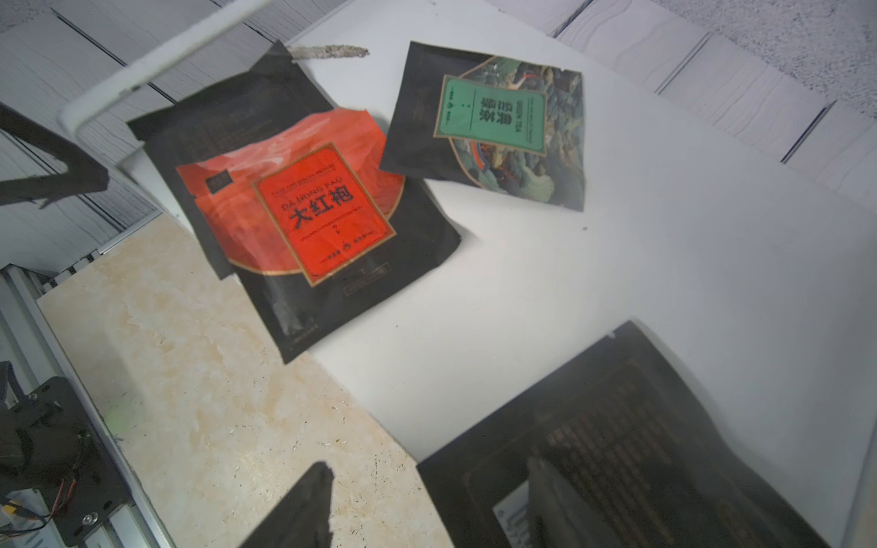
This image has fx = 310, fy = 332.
**Question:** In your own frame, how far and which ways do you need to move to touch the black sachet seen at (640, 418)? (Unit: inches)
**Answer:** Right by 2.6 in / up by 0.3 in / forward by 0.4 in.

